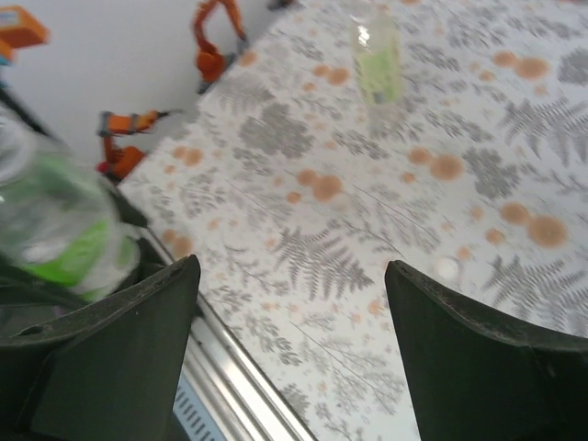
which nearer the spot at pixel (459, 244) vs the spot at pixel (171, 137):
spot at pixel (459, 244)
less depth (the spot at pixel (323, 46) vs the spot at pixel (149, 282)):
spot at pixel (149, 282)
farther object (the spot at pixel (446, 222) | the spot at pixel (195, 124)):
spot at pixel (195, 124)
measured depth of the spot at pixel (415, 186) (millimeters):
512
